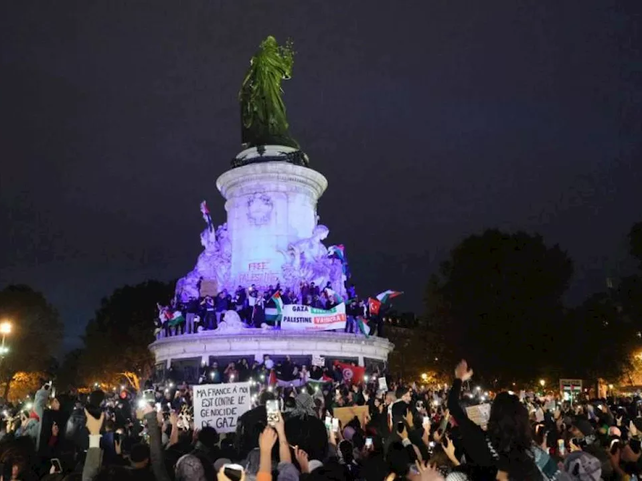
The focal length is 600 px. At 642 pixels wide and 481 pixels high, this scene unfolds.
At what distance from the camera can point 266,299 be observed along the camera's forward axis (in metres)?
36.6

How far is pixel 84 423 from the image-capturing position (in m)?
9.39

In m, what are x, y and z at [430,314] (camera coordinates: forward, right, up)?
(52.14, 9.41, -6.41)

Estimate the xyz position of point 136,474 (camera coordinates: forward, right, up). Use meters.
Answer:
(3.55, -1.12, -1.42)

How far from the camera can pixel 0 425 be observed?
1399 centimetres

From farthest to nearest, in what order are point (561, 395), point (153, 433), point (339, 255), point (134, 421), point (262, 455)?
point (339, 255) > point (561, 395) > point (134, 421) > point (153, 433) > point (262, 455)

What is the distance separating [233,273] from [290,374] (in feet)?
38.9

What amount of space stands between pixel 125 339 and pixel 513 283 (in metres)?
43.8

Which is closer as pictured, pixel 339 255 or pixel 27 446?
pixel 27 446

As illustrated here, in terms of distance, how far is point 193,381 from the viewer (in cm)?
3522

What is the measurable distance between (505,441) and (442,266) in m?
46.5

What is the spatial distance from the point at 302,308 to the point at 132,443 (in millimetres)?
28637

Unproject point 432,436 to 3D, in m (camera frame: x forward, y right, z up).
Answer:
(9.44, 1.73, -3.06)

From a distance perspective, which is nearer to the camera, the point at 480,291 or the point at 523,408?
the point at 523,408

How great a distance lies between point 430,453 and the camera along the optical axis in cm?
735

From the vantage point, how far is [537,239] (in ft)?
158

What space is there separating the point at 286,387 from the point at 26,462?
78.2 feet

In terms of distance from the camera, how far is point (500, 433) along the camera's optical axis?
5.19m

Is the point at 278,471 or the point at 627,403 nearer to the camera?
the point at 278,471

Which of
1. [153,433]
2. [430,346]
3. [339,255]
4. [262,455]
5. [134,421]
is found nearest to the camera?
[262,455]

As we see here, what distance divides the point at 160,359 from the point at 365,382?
46.1 ft

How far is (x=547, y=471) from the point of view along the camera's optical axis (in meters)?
5.39

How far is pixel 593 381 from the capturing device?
172 feet
